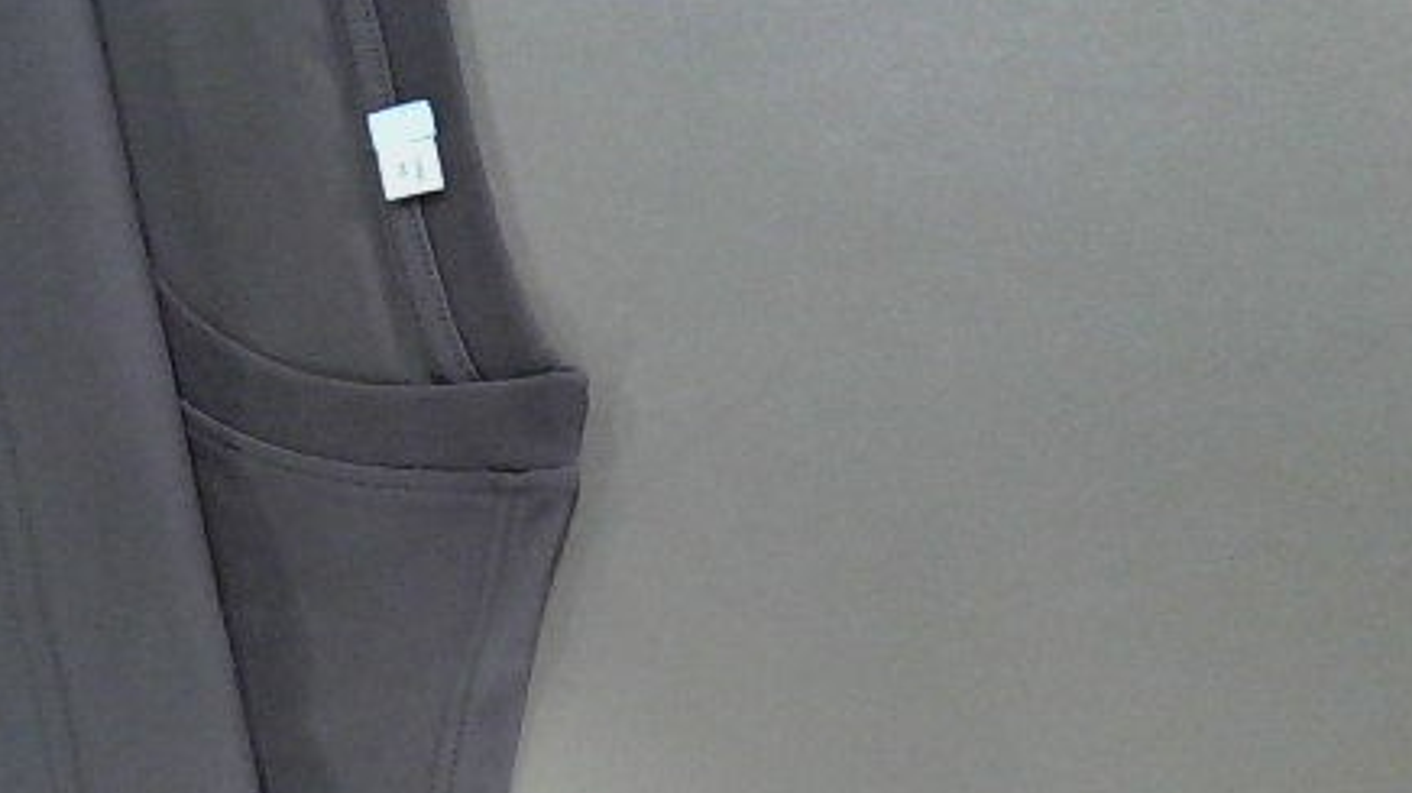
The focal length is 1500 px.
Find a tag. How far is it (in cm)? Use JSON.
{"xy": [403, 131], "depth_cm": 30.3}
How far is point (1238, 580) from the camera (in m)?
0.267
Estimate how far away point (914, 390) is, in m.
0.281
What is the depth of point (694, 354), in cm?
29.0
